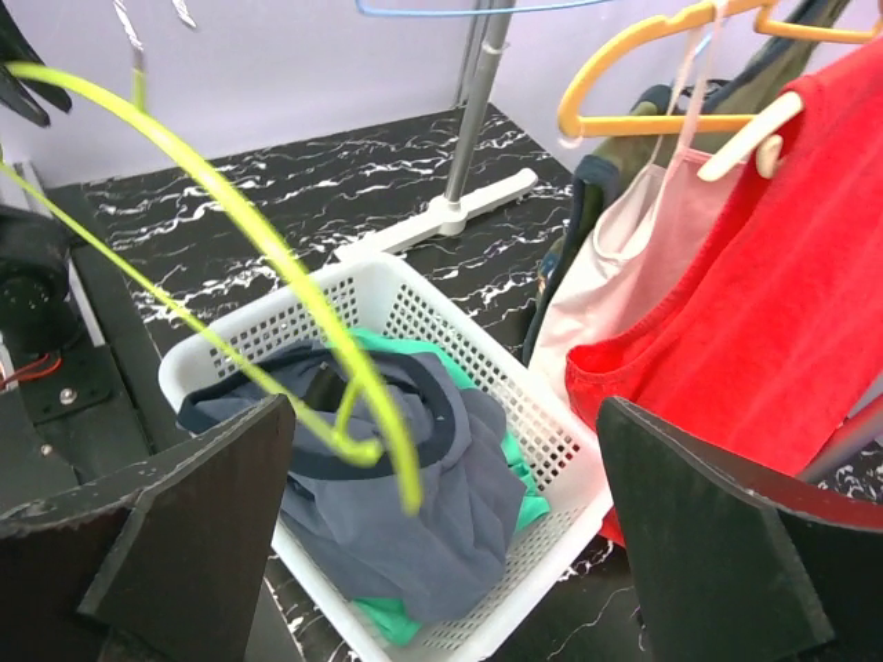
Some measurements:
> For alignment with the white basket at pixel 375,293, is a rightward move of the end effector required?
Nope
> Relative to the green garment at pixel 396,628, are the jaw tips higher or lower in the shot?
Higher
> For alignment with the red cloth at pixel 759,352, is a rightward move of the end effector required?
Yep
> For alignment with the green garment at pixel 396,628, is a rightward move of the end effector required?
Nope
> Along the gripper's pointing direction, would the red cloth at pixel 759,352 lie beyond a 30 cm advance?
Nope
